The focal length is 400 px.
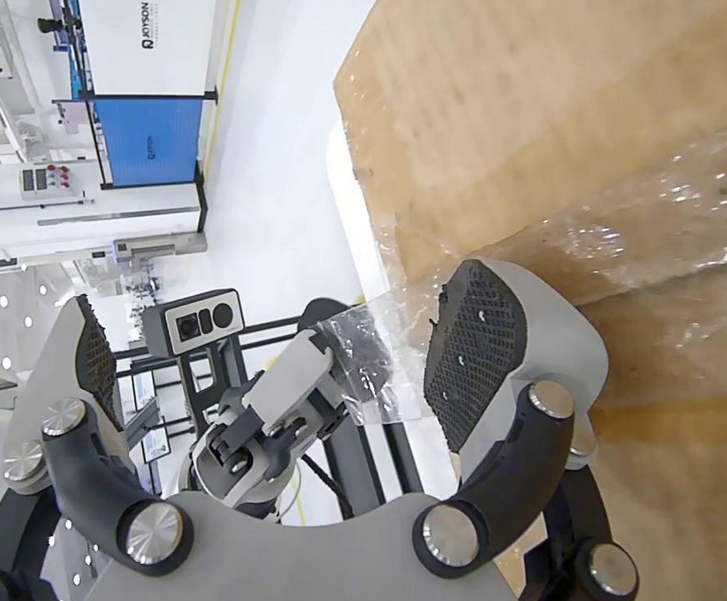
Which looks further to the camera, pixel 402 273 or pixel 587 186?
pixel 402 273

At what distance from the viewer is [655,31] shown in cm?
19.3

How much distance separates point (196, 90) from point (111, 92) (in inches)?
26.90

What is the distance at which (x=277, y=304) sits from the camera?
2.926 m

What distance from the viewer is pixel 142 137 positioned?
11.831 feet

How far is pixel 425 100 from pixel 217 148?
3.867 m

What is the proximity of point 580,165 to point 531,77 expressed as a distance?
0.069 m

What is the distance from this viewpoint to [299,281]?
8.117 feet

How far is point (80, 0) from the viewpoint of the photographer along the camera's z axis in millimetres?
2200

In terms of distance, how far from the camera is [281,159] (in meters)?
2.395

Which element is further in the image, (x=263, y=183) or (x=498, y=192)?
(x=263, y=183)

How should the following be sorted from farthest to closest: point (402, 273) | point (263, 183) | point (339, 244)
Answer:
1. point (263, 183)
2. point (339, 244)
3. point (402, 273)

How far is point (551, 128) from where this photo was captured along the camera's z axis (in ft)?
0.831

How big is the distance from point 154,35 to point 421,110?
330.3 cm

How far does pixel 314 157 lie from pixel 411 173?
5.862 feet

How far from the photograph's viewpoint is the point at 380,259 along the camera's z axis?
0.446 m

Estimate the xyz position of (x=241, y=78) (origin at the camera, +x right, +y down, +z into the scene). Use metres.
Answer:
(-0.934, -1.637, 2.772)

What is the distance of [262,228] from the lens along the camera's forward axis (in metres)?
2.936

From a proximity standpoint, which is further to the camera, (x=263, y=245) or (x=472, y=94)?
(x=263, y=245)

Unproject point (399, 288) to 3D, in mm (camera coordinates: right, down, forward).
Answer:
(31, -10, 411)

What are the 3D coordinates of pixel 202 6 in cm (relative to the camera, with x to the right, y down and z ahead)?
(-116.1, -208.6, 255.2)

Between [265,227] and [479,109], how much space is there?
2.732 meters

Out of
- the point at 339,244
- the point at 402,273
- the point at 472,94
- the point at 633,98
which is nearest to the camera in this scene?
the point at 633,98
